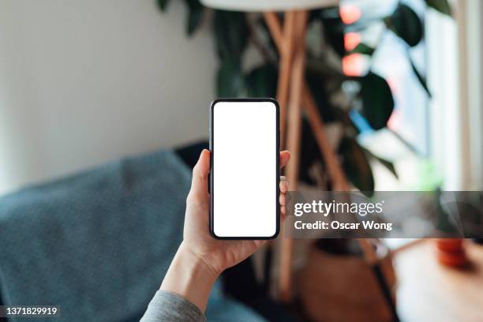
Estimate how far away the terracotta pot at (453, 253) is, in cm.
138.9
